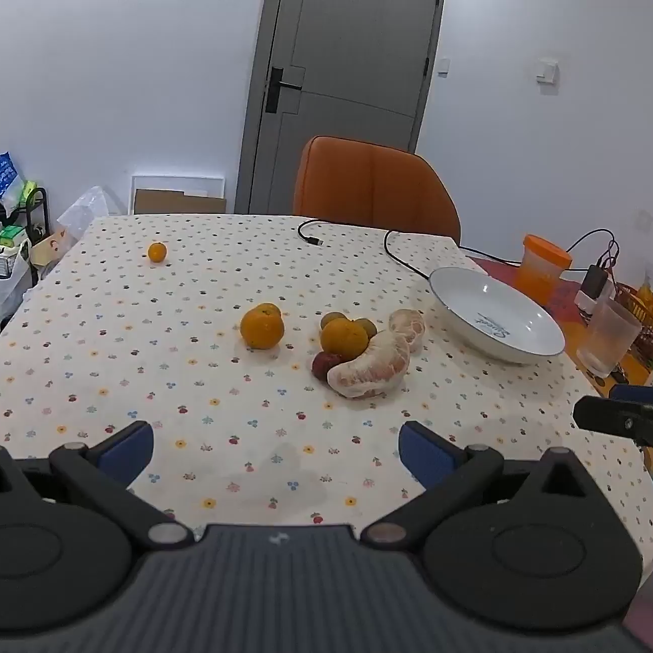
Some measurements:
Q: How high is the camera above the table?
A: About 203 millimetres.
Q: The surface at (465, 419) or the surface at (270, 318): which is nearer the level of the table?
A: The surface at (465, 419).
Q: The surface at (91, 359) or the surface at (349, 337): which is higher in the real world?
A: The surface at (349, 337).
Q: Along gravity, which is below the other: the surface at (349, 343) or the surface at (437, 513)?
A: The surface at (349, 343).
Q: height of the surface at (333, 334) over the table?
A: About 28 millimetres.
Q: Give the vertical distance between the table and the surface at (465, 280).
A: About 26 millimetres.
